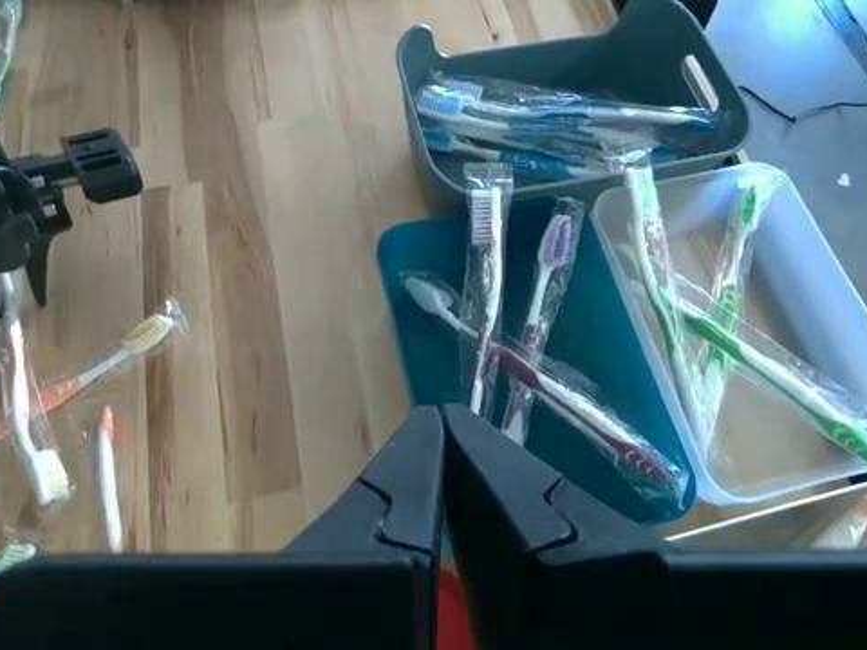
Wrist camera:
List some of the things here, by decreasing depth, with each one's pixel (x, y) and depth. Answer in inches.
blue toothbrush: [443, 139], 16.4 in
teal plastic bin: [642, 58], 16.2 in
blue toothbrush: [468, 92], 15.8 in
green toothbrush: [727, 291], 13.8 in
teal plastic bin: [593, 333], 13.0 in
green toothbrush: [652, 257], 12.7 in

